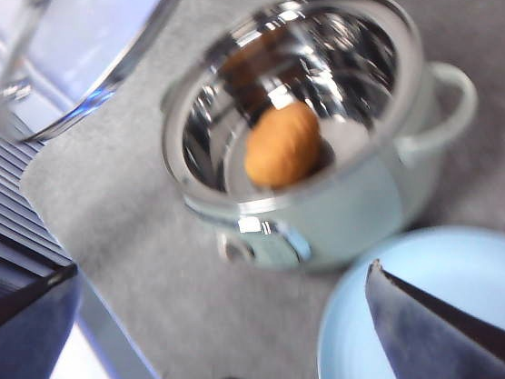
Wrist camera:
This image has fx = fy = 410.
1. How far are the pincers' tips from the plate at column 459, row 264? A rough figure will do. Write numbers in words.
eleven inches
